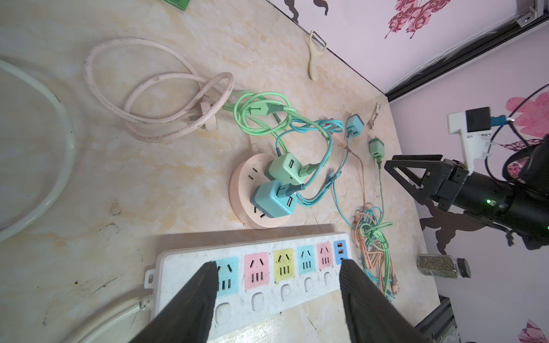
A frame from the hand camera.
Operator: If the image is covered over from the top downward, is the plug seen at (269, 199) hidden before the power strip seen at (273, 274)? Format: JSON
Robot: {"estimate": "yes"}
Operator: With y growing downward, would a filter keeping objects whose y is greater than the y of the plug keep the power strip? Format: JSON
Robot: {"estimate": "yes"}
